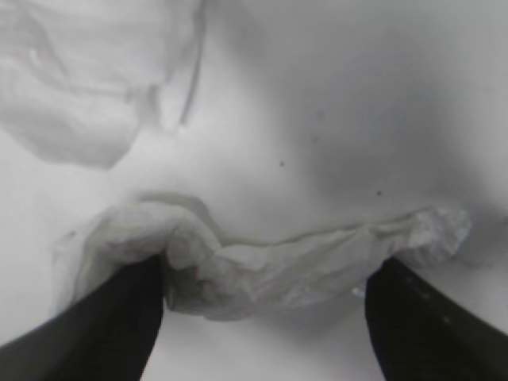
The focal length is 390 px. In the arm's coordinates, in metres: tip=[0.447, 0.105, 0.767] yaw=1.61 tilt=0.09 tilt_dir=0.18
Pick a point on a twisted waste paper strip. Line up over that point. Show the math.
Twisted waste paper strip: at (301, 259)
Going straight down, the gripper lands at: (263, 284)
Offset right in the image ≈ 0.011 m
Offset up in the image ≈ 0.013 m
Image right, in the arm's axes = (cos(yaw), sin(yaw)) = (cos(1.61), sin(1.61)) = (-0.039, 0.999)
Image up, in the arm's axes = (-sin(yaw), cos(yaw)) = (-0.999, -0.039)
Move = offset right × image right + offset up × image up = 0.011 × (-0.039, 0.999) + 0.013 × (-0.999, -0.039) = (-0.013, 0.010) m
Target = tip + move = (0.447, 0.105) + (-0.013, 0.010) = (0.434, 0.115) m
Length of the move = √((-0.013)² + 0.010²) = 0.016 m
Lined up already (within 0.02 m)? 0.016 < 0.02, so yes
